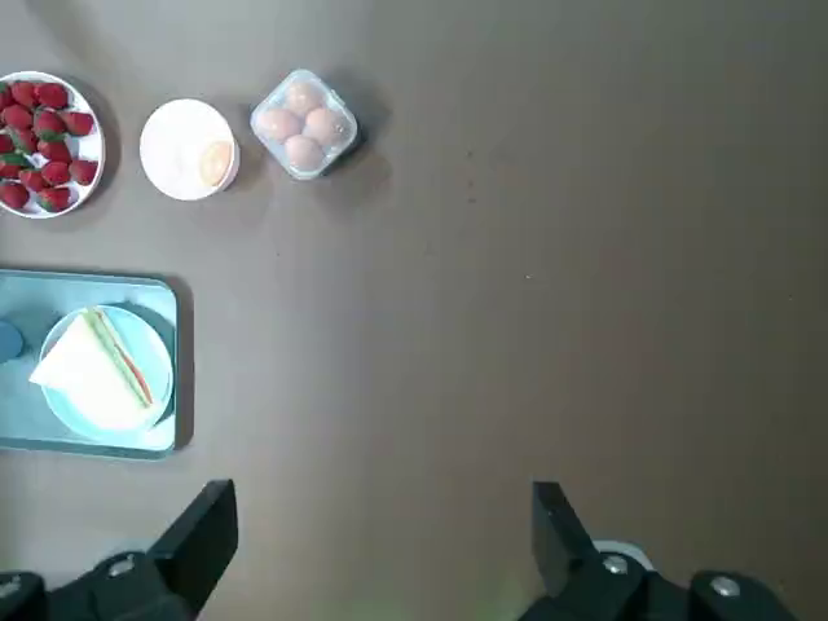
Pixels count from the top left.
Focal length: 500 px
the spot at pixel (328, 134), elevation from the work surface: 5 centimeters
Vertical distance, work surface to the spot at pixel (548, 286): 0 centimeters
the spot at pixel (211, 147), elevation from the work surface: 3 centimeters
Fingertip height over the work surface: 49 centimeters
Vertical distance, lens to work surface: 64 centimeters
